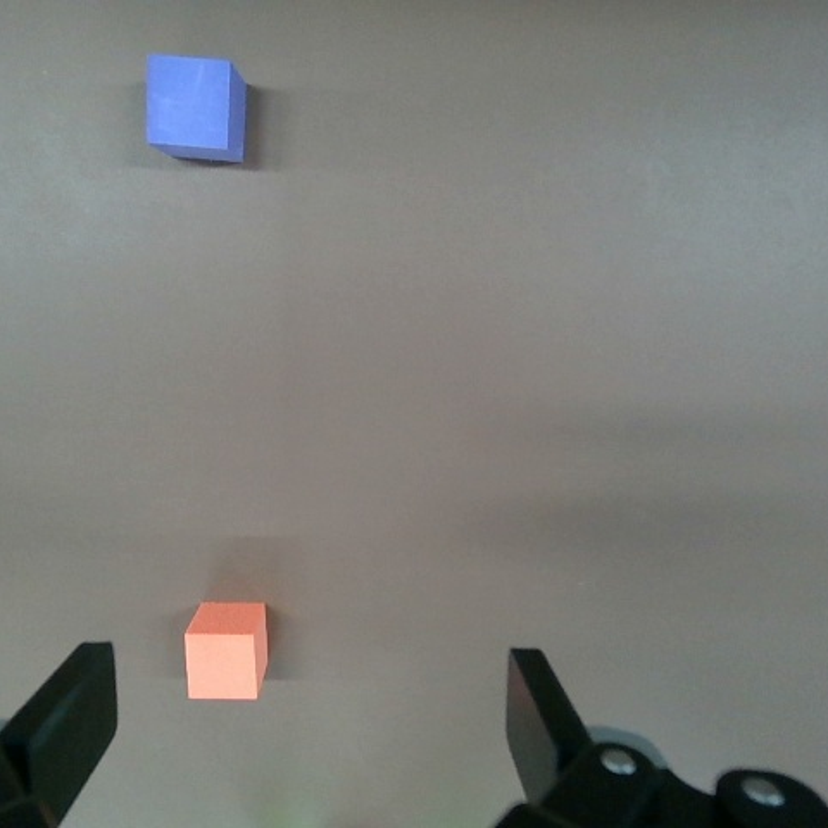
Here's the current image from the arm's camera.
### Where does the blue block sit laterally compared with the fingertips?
Close to 4.2in left.

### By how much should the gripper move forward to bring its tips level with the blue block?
13.6in forward.

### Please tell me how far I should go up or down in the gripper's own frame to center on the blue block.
Offset is 10.0in up.

